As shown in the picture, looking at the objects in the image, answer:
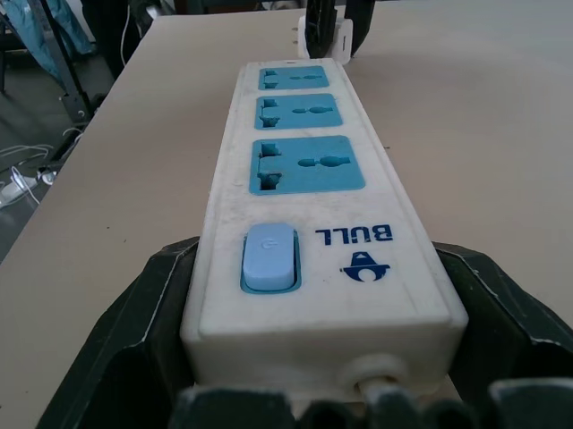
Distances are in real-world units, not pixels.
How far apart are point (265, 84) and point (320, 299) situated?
0.126 m

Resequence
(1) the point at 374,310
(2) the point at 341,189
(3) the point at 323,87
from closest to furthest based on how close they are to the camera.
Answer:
(1) the point at 374,310, (2) the point at 341,189, (3) the point at 323,87

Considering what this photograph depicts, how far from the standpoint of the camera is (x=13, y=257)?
0.138 metres

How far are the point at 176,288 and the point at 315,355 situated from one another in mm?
30

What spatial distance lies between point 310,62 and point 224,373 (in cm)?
17.4

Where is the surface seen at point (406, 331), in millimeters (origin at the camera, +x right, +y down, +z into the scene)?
(23, 22, 65)

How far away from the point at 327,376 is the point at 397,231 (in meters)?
0.035

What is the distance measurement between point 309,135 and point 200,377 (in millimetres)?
84

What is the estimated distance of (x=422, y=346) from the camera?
67 mm

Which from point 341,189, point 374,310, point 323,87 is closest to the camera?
point 374,310

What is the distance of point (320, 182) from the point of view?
3.89 inches

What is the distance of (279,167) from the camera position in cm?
10.7

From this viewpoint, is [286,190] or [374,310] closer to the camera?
[374,310]

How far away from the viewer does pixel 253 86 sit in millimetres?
165

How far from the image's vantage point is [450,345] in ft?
0.220

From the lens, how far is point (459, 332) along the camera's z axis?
65 millimetres

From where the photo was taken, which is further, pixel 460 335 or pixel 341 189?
pixel 341 189

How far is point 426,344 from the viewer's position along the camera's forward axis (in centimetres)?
6.7

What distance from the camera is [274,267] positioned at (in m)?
0.070

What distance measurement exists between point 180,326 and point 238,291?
0.49 inches

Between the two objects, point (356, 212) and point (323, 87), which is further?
point (323, 87)

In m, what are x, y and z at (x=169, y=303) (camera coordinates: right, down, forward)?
(-0.020, 0.016, 0.064)

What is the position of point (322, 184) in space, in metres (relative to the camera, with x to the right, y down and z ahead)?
(0.011, -0.008, 0.098)
